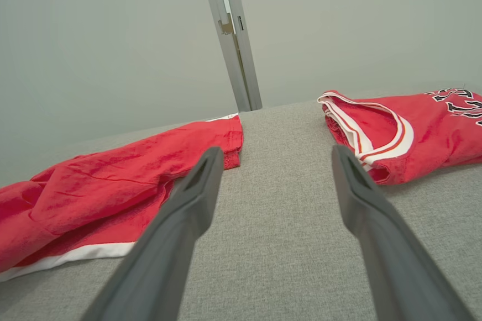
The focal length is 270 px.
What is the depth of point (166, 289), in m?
0.062
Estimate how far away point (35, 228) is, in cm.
23.9
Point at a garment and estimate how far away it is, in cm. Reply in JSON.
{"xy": [67, 216], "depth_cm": 25.4}
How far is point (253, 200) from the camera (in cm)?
28.8
